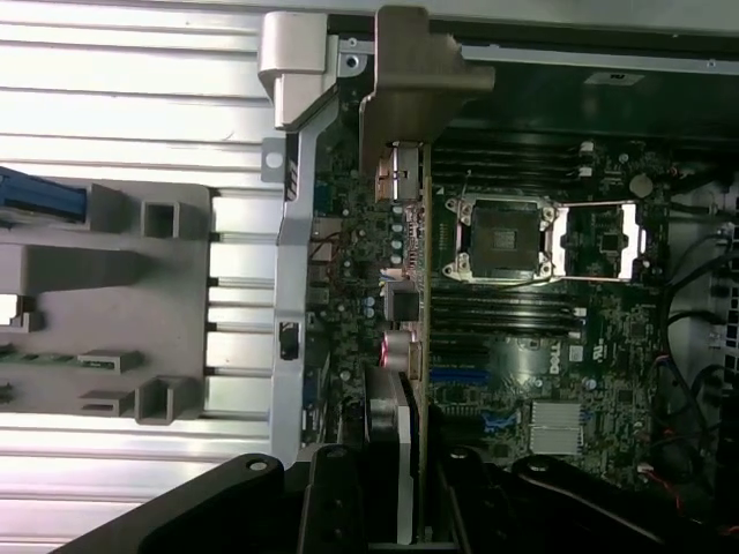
Who is nearer to the camera, the gpu at (404, 346) or the processor socket at (504, 238)?
That would be the gpu.

From where this photo was taken, how far away is pixel (251, 306)? Answer in centimetres.
Maybe 40.4 cm.

What's the z-distance of pixel (137, 287) from the camera? Answer in centimetres.
That's 39.5 cm.

Tell me if pixel (370, 212) is nearer to the camera than 20 cm. (yes/no)
no

What's the depth to pixel (142, 495)? Answer in centimetres.
40.5 cm from the camera.

Tell me how far into the scene pixel (475, 372) sits, measured from the camera. Answer in centimetres.
About 38.5 cm.

What's the length of the vector from pixel (251, 306) to the gpu at (404, 346)? Answer in centimetres.
Around 28.4 cm, point to point.

Estimate the camera's range to pixel (209, 440). Answer in centimetres.
Close to 40.6 cm.

